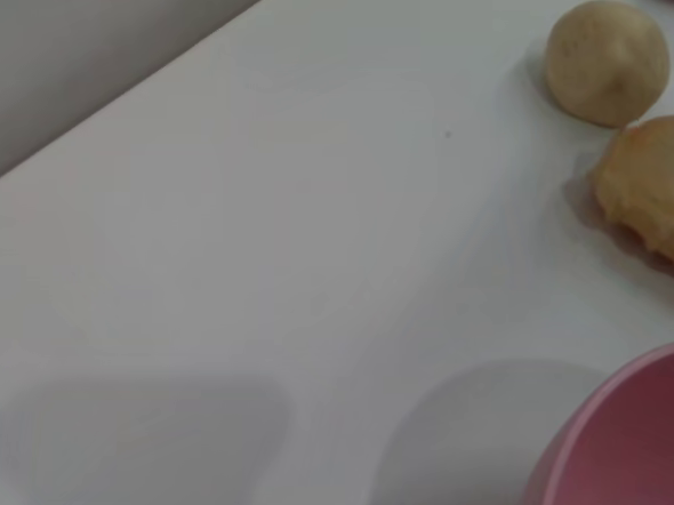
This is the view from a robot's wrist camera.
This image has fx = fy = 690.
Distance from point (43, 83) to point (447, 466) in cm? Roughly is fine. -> 26 cm
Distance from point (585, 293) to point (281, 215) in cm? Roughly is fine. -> 14 cm
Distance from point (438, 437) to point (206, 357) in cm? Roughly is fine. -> 10 cm
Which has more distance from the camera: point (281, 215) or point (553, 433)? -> point (281, 215)
